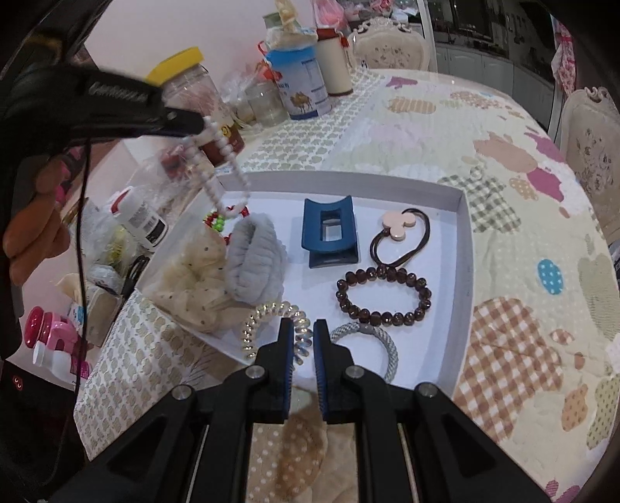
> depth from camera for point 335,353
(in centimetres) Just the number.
8.7
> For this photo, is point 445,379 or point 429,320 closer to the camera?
point 445,379
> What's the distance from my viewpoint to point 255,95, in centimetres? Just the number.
42.9
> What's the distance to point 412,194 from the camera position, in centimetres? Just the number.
22.3
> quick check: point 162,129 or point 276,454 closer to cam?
point 162,129
